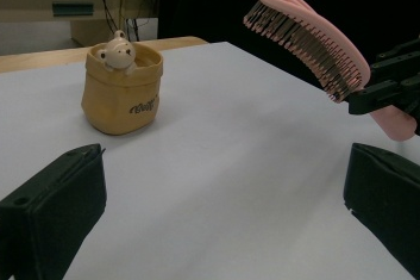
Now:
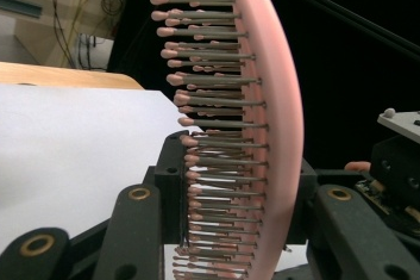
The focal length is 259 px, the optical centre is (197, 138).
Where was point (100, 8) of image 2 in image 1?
out of view
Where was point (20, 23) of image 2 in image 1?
[75, 25]
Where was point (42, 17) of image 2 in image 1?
[94, 13]
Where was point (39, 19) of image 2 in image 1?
[93, 16]
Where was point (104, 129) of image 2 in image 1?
[201, 74]
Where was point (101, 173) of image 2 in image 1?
[215, 100]
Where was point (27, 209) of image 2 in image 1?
[184, 122]
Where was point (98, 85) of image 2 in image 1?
[177, 47]
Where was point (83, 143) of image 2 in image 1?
[193, 84]
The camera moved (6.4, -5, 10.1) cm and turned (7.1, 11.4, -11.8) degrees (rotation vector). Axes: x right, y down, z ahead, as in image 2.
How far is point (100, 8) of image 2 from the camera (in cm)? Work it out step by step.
Same point in image 1: out of view, so can't triangulate
Depth ≈ 146.2 cm
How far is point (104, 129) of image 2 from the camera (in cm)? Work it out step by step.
Same point in image 1: (201, 74)
Lens distortion: small
Without the rotation = (201, 74) rotated by (-7.1, -11.4, 11.8) degrees = (159, 103)
Parallax in x = 159 - 104 = 55 px
Pixels from centre = 159 - 197 = -38 px
Depth = (focal length * move right - pixels from centre * move ahead) / parallax = (259 * 6.4 - (-38) * 10.1) / 55 = (1657.6 - (-383.8)) / 55 = 2041.4 / 55 = 37.1 cm
